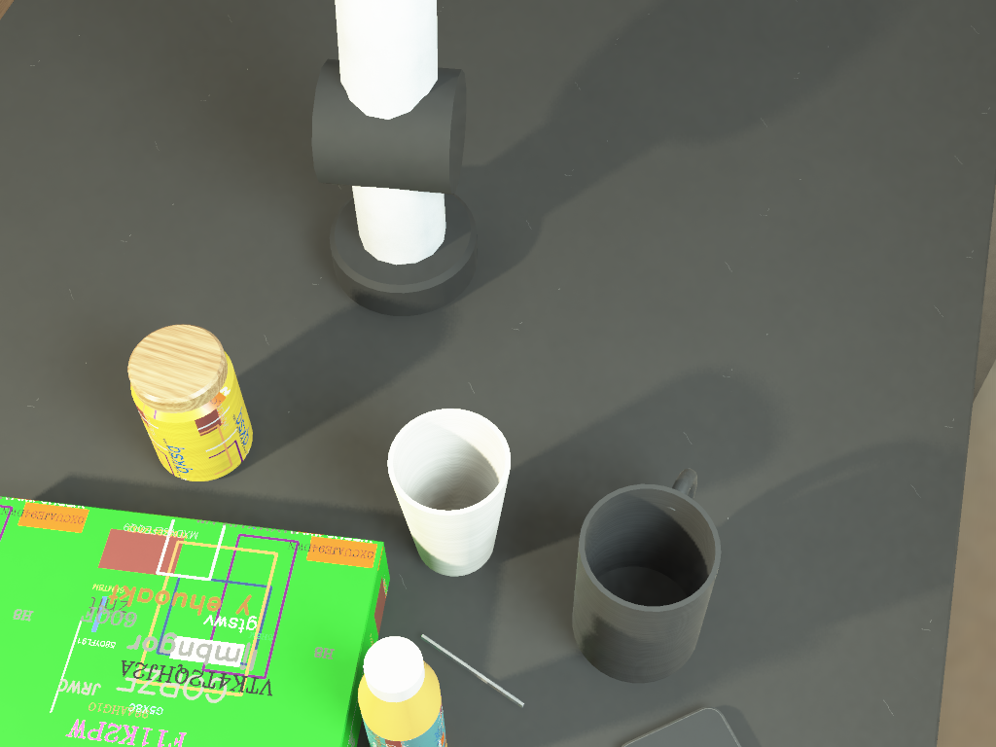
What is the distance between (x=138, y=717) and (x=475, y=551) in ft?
0.701

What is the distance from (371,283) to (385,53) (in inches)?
7.28

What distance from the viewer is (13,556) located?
794mm

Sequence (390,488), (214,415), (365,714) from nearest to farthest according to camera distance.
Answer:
(365,714), (214,415), (390,488)

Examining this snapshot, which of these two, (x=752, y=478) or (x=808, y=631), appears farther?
(x=752, y=478)

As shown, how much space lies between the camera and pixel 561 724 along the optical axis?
78.8 cm

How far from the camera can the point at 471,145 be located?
3.430ft

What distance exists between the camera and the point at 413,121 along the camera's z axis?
0.826m

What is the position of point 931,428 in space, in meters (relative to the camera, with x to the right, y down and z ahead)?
(0.289, 0.037, 0.898)

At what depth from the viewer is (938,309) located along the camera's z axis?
0.953 m

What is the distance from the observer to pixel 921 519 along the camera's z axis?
86.0 cm

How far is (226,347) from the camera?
0.941m

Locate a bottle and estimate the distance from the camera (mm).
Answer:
[401,696], 671 mm

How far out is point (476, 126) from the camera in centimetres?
105.7

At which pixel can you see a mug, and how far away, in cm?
(644, 568), 83.9 cm

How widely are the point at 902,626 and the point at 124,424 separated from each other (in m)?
0.520

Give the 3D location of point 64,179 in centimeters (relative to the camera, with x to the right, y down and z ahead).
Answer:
(-33.2, -14.9, 103.0)

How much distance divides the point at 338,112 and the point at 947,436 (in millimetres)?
451

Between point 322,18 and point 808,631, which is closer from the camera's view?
point 808,631
